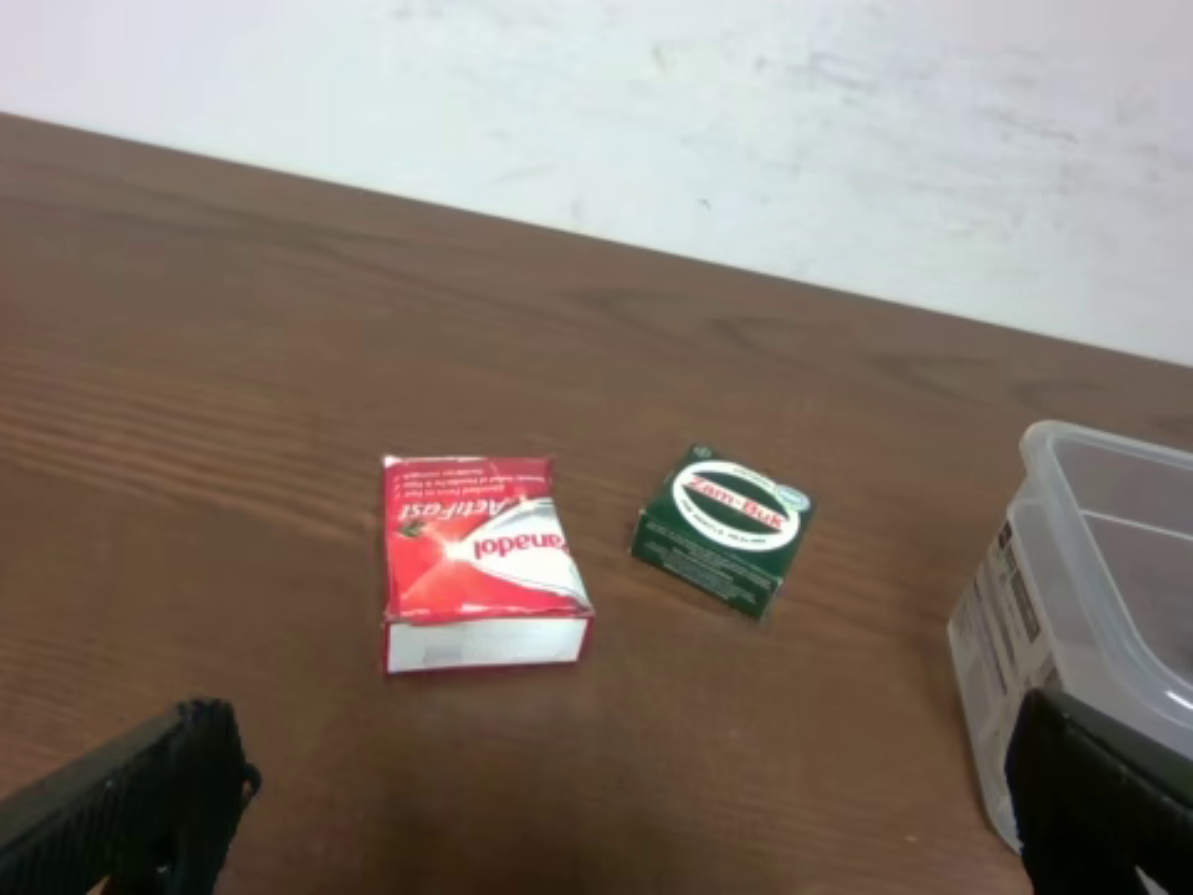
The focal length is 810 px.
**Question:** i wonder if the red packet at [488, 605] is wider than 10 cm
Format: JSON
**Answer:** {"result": false}

